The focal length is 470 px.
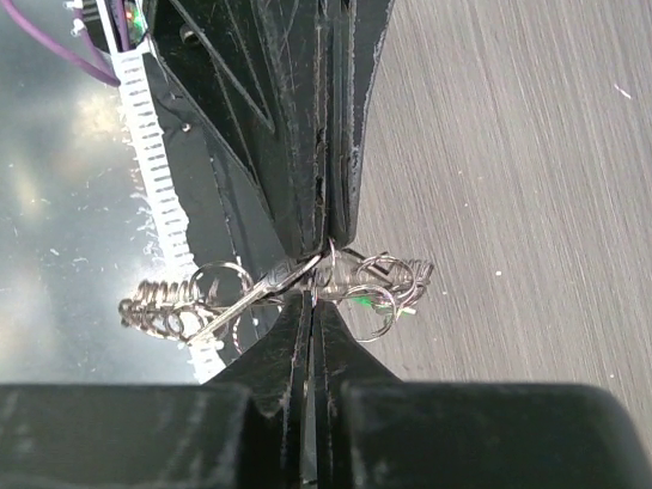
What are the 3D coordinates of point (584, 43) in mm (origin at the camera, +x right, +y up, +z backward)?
(277, 215, -504)

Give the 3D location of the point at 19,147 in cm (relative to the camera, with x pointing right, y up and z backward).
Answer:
(-29.5, 9.3, -44.5)

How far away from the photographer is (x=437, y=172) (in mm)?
488

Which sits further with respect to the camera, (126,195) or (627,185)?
(627,185)

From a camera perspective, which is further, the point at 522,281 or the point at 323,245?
the point at 522,281

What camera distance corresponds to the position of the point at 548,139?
50.0 centimetres

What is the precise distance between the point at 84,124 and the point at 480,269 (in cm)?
42.4

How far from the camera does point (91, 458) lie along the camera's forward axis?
0.031 m

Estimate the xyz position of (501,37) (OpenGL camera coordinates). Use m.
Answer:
(0.185, 0.217, -0.495)

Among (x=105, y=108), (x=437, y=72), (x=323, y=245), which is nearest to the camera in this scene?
(x=323, y=245)

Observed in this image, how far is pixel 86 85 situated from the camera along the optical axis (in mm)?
452

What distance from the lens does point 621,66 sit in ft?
1.666

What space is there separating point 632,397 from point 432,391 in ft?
1.964

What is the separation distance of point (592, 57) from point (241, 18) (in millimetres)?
514

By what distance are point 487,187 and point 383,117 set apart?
13.1 centimetres

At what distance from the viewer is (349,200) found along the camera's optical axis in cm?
13.2

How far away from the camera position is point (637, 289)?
510 mm

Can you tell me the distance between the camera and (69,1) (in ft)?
1.476

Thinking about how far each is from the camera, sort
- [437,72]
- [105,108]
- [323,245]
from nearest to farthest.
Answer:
[323,245]
[105,108]
[437,72]

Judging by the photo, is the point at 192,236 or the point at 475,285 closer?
the point at 192,236

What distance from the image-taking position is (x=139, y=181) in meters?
0.457

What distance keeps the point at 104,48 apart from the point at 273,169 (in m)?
0.418

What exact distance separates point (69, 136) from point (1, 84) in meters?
0.080
